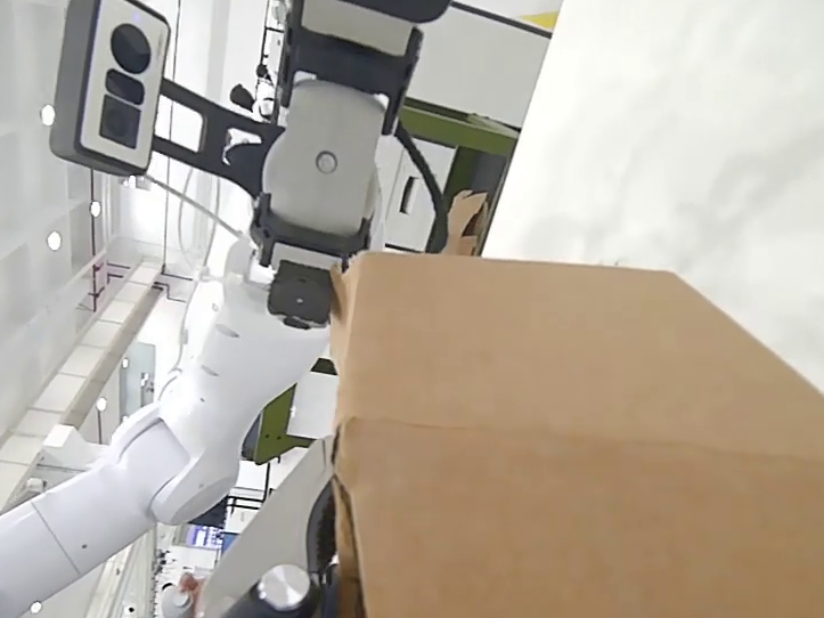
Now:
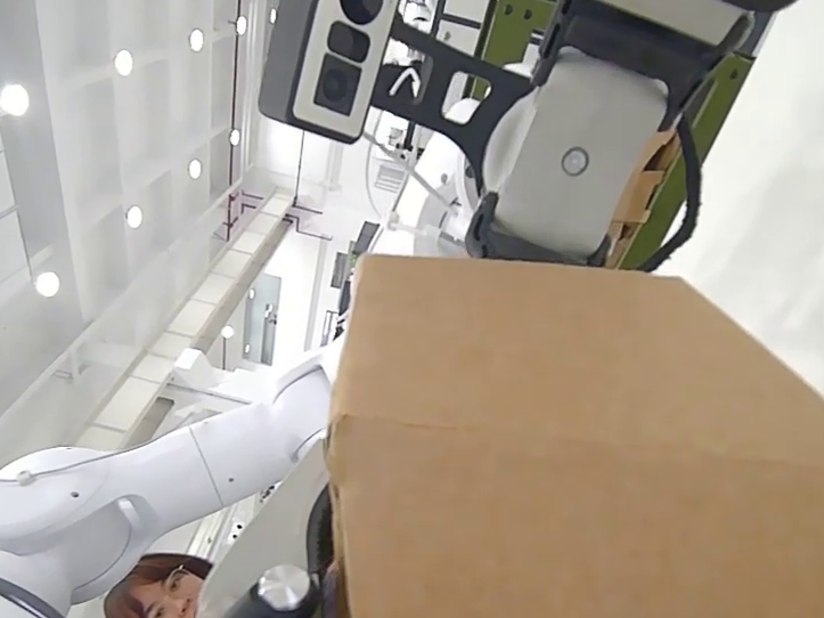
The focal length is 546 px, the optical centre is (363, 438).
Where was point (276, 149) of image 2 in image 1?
[140, 219]
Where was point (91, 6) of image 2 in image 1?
out of view
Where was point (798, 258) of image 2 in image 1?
hidden
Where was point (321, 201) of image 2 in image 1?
[191, 268]
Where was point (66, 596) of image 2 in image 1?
out of view
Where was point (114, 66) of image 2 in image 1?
out of view
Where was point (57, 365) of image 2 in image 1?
out of view
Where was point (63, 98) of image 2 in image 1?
out of view
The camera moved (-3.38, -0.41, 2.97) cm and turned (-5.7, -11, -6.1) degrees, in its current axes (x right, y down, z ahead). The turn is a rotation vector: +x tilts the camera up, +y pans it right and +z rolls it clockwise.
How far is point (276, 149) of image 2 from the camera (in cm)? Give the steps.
Match in image 1: (140, 219)
Lens distortion: small
Corrected for the turn = (140, 219) rotated by (5.7, 11, 6.1) degrees = (274, 150)
Disparity in x = 274 - 276 = -2 px, too small to triangulate
Depth ≈ 692.6 cm
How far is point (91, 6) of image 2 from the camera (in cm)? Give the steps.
Match in image 1: out of view, so can't triangulate
Depth ≈ 453.1 cm
